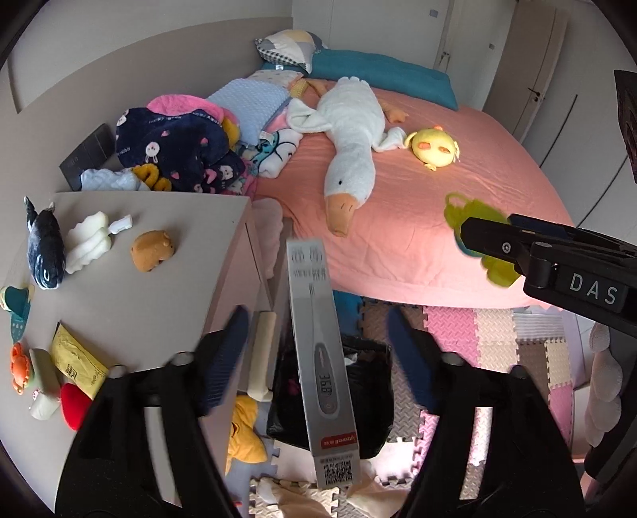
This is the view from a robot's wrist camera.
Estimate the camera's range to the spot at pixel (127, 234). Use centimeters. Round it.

About 23 centimeters from the camera.

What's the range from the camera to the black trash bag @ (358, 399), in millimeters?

The depth is 752 millimeters.

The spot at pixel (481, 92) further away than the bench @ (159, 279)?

Yes

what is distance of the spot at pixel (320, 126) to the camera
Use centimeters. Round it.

79 centimeters or so.

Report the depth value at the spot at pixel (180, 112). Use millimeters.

It's about 431 millimeters away.

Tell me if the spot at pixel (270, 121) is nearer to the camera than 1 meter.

Yes

